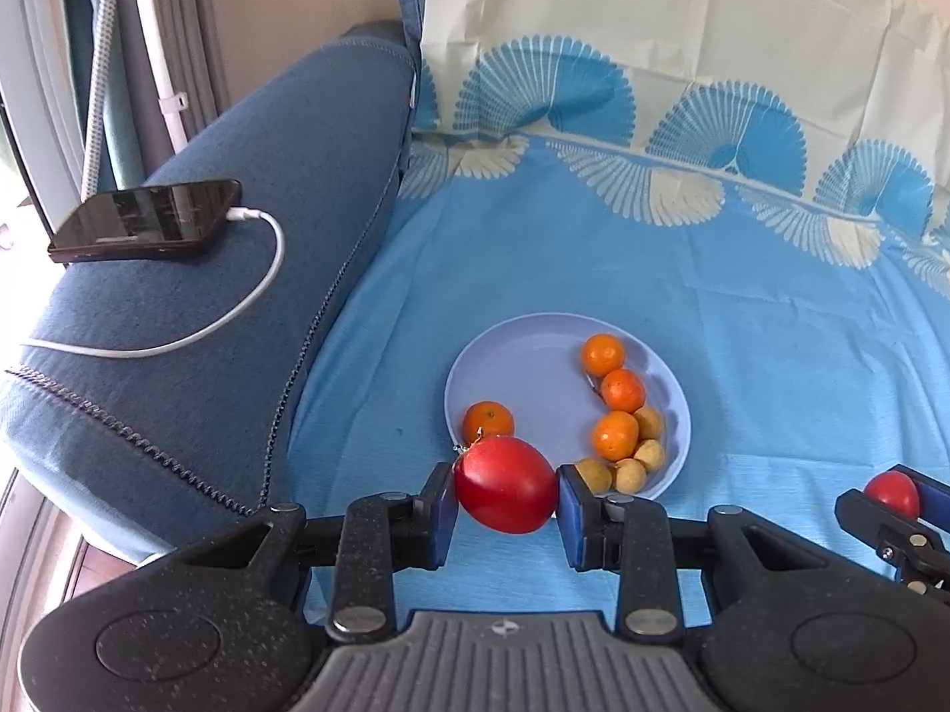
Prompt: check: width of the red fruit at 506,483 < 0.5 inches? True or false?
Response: false

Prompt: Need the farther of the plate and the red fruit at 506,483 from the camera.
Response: plate

